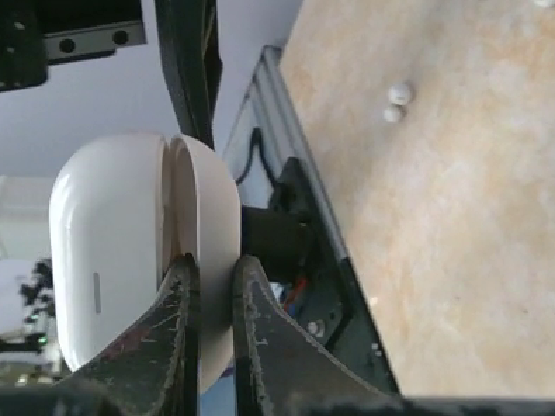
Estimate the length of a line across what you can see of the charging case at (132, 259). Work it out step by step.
True size ≈ 4.4 cm
Edge pixels: (51, 256), (234, 264)
Apparent size = √((234 − 51)² + (264 − 256)²) = 183 px
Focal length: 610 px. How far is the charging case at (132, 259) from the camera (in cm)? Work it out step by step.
Depth = focal length × true size ÷ apparent size = 610 × 4.4 ÷ 183 = 14.7 cm
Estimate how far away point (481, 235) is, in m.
0.333
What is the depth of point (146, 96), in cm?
77.5
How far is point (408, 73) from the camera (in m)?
0.431
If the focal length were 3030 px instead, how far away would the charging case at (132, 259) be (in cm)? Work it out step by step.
Depth = focal length × true size ÷ apparent size = 3030 × 4.4 ÷ 183 = 72.9 cm
